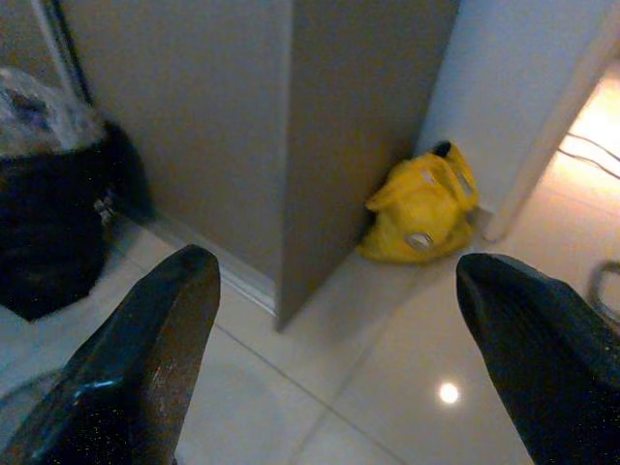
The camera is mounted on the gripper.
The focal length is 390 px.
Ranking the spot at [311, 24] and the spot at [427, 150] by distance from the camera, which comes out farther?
spot at [427, 150]
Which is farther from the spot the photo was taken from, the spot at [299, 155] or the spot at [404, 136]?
spot at [404, 136]
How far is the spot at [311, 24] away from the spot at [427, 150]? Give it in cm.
66.3
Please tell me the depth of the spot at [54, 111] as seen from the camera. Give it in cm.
79.6
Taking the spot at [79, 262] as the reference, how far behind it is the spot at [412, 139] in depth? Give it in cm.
13.9
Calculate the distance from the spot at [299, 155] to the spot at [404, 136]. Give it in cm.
44.9
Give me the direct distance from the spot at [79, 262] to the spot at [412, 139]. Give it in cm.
84.8
